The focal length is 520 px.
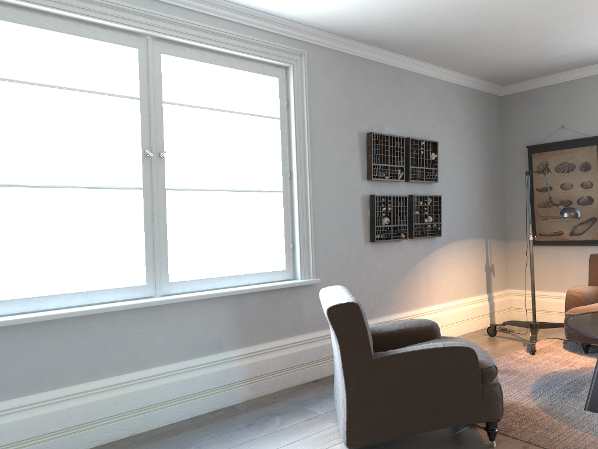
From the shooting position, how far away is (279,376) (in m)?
3.77

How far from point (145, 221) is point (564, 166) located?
4.55 meters

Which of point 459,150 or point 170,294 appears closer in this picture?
point 170,294

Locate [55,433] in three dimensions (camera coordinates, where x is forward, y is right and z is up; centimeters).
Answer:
(276, -130, -113)

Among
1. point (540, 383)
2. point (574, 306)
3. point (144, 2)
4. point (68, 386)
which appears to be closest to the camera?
point (68, 386)

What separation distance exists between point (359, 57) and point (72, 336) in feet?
10.5

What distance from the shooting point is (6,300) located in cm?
270

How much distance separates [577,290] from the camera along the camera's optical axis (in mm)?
4530

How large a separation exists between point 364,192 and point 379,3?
1538 mm

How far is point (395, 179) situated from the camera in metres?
4.71

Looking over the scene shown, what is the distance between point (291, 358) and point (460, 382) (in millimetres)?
1522

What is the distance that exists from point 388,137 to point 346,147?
49 cm

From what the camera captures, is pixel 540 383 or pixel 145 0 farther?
pixel 540 383

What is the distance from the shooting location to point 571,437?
2750mm

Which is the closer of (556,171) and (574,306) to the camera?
(574,306)

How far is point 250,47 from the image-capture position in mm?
3729

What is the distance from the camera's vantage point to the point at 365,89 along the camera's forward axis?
457cm

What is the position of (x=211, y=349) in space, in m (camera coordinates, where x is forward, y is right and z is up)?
(3.45, -0.59, -0.86)

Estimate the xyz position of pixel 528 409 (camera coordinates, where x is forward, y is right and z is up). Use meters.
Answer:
(3.16, 1.40, -1.15)

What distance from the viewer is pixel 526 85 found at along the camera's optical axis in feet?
19.4

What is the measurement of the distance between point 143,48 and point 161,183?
2.79ft

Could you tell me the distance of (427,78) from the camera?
5.20m

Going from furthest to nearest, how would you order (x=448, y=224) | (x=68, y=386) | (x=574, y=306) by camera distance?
(x=448, y=224) > (x=574, y=306) > (x=68, y=386)
